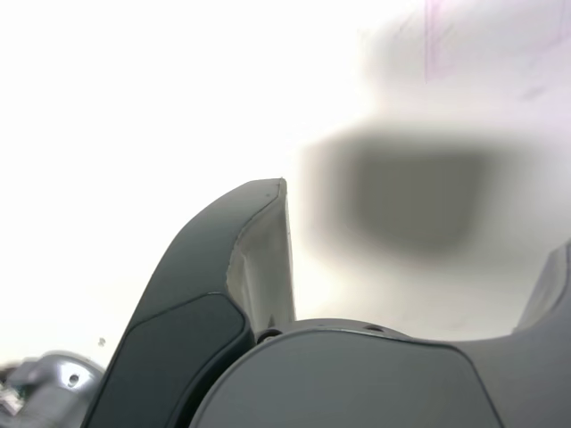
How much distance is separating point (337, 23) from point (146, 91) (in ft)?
0.41

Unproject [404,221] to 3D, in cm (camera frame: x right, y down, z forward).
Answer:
(8.2, 0.5, 23.5)

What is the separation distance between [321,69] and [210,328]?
172 mm

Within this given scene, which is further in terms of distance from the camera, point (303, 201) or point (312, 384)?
point (303, 201)

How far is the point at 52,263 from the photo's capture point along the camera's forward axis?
32.6cm

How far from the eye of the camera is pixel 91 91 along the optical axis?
23.3 cm

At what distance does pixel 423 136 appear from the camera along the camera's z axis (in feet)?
0.68

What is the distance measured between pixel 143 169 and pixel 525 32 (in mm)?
245

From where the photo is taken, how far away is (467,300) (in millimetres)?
258

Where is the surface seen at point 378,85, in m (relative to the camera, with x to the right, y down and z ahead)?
(0.054, -0.073, 0.197)

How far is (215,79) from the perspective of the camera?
21.3cm

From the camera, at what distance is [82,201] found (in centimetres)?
28.2

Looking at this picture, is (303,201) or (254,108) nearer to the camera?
(254,108)

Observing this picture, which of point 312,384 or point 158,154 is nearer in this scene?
point 312,384

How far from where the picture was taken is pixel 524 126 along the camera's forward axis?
0.19 m

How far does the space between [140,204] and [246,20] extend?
0.16 meters

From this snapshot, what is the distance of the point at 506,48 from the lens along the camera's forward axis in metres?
0.18

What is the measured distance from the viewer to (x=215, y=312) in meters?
0.07

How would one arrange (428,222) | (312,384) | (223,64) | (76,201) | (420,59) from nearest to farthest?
(312,384) < (420,59) < (223,64) < (428,222) < (76,201)

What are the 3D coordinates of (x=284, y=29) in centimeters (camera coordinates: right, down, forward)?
(0.1, -10.2, 19.2)

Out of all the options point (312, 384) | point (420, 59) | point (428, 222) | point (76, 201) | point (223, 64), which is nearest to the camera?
point (312, 384)

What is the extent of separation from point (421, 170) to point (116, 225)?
238 mm

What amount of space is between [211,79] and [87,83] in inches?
3.48
